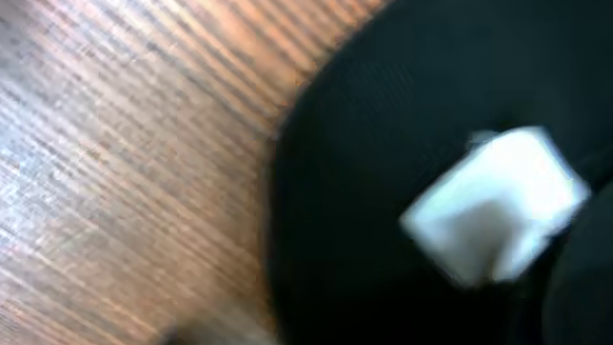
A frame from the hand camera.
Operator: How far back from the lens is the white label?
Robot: approx. 8.6 cm
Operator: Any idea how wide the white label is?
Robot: approx. 3.5 cm
